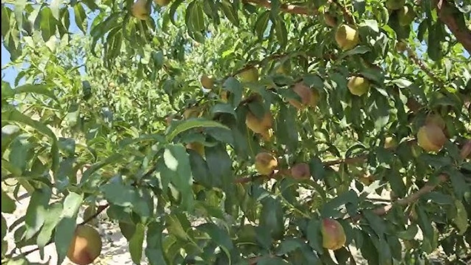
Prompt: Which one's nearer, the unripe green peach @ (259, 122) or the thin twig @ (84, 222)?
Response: The thin twig

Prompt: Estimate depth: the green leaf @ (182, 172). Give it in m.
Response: 1.6 m

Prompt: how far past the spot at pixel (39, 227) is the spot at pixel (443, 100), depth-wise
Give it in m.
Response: 0.8 m

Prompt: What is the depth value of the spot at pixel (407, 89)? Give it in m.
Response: 2.5 m

